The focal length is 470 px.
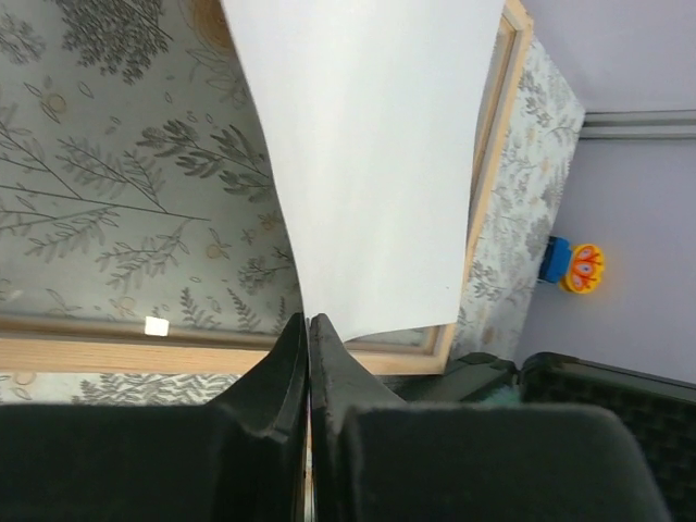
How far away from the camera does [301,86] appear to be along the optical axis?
0.511 ft

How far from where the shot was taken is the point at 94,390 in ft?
0.757

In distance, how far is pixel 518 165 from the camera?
520 millimetres

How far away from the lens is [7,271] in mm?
193

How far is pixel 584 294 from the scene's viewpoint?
638 millimetres

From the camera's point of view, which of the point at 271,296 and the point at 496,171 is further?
the point at 496,171

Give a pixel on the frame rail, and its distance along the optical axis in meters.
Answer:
[64, 350], 0.198 meters

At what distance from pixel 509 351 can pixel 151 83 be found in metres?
0.519

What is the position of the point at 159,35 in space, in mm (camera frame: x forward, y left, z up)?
(223, 92, 110)

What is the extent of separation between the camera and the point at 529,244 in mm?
578

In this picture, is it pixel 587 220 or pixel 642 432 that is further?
pixel 587 220

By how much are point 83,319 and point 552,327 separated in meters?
0.592

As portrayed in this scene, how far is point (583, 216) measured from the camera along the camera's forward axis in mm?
663

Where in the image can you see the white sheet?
(369, 163)

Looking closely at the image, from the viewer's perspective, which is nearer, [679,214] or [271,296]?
[271,296]

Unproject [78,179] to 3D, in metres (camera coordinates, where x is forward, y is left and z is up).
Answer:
(0.208, 0.124, 0.038)

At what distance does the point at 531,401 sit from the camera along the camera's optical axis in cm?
49.8

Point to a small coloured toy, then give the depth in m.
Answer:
(575, 266), 0.621 m

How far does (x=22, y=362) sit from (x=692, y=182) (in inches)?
27.32

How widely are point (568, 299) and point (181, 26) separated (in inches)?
23.06
